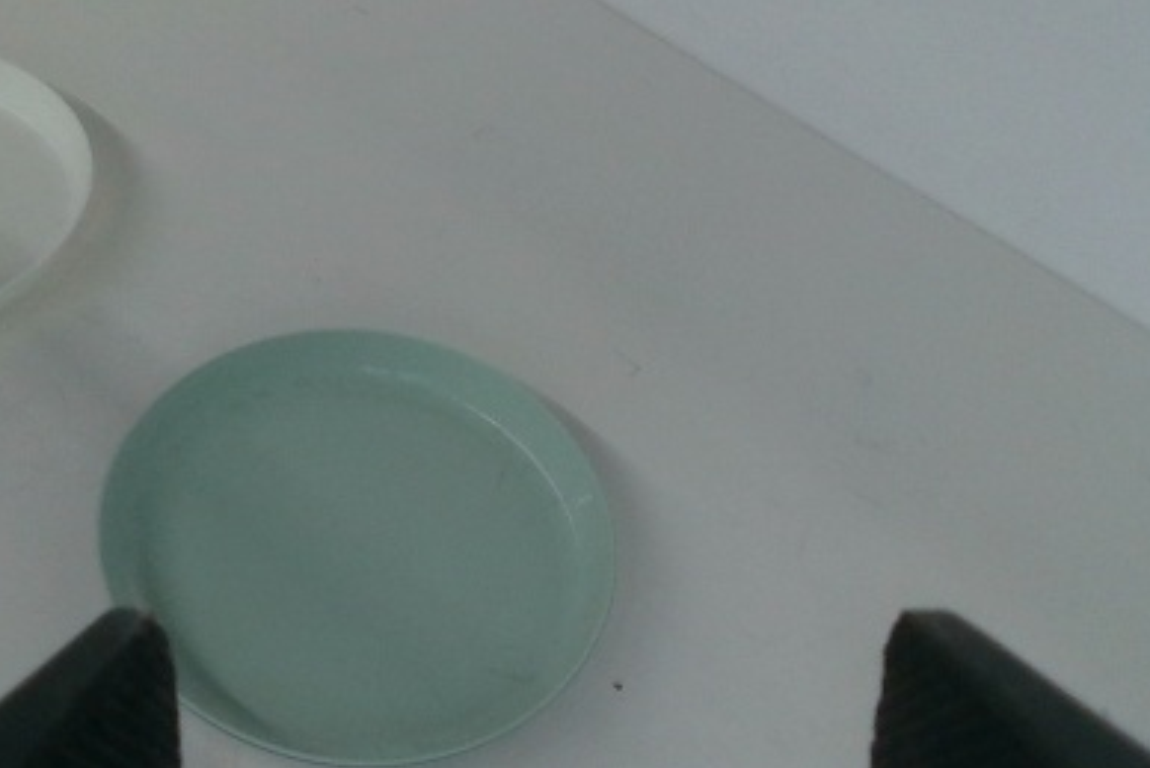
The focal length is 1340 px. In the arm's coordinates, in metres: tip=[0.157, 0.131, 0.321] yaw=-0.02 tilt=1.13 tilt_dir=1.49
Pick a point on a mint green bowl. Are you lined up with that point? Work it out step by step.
Mint green bowl: at (363, 550)
Where the gripper would land if it went straight down: below the image
Error right in the image ≈ -0.008 m
Error up in the image ≈ 0.233 m
Image right, in the arm's axes = (cos(yaw), sin(yaw)) = (cos(-0.02), sin(-0.02)) = (1.000, -0.020)
Image up, in the arm's axes = (-sin(yaw), cos(yaw)) = (0.020, 1.000)
Move = error right × image right + error up × image up = -0.008 × (1.000, -0.020) + 0.233 × (0.020, 1.000) = (-0.003, 0.233) m
Target = tip + move = (0.157, 0.131) + (-0.003, 0.233) = (0.154, 0.364) m
Length of the move = √((-0.003)² + 0.233²) = 0.233 m
Lined up (within 0.02 m)? 0.233 ≥ 0.02, so no
